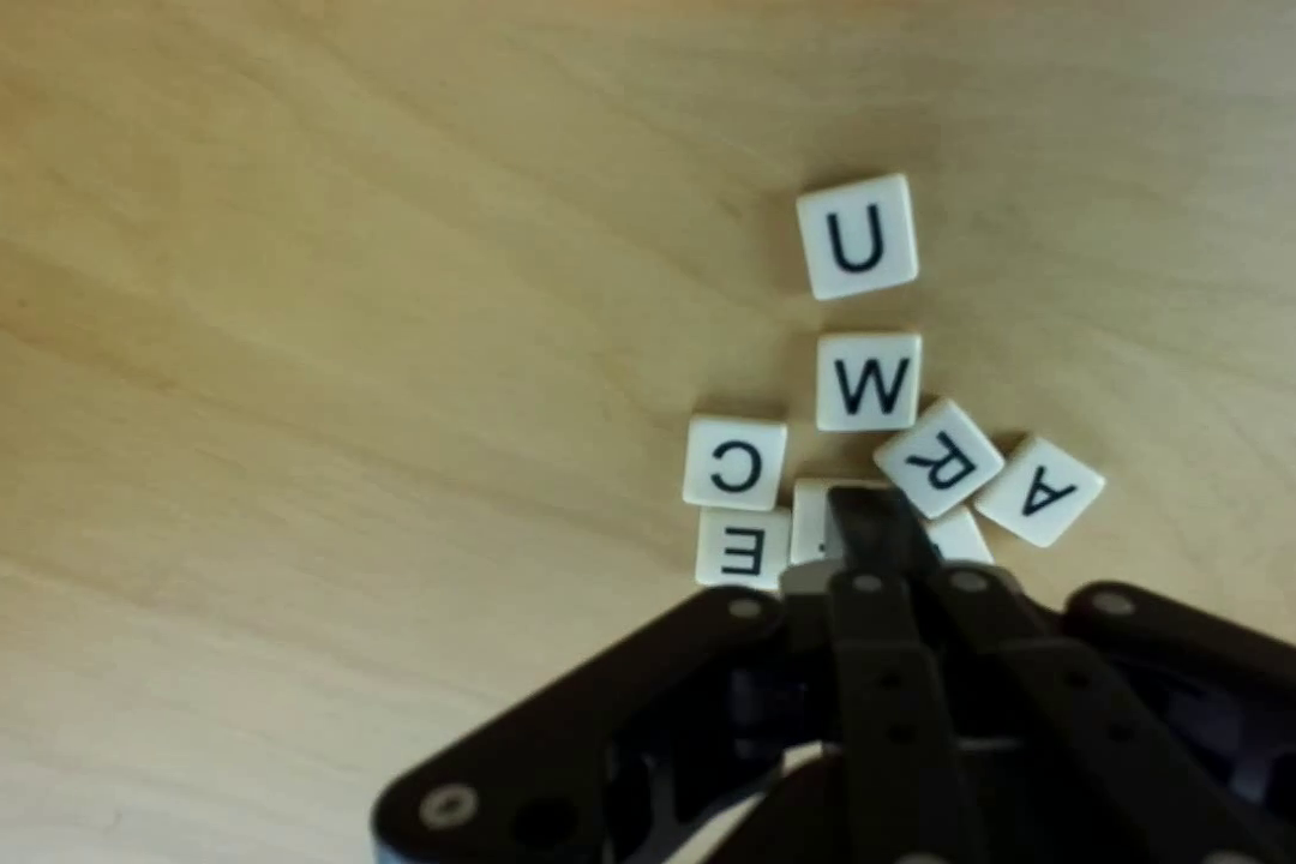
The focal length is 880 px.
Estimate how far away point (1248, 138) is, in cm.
14.7
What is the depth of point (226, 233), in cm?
15.6
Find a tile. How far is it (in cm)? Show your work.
Location: (855, 217)
Endpoints: (804, 248), (914, 226)
Size in the image = sqrt((914 - 804)^2 + (248 - 226)^2) = 112 px
Actual size: about 1.9 cm
Distance = focal length * actual size / size in the image = 880 * 1.9 / 112 = 14.9 cm
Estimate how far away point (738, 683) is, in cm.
11.6
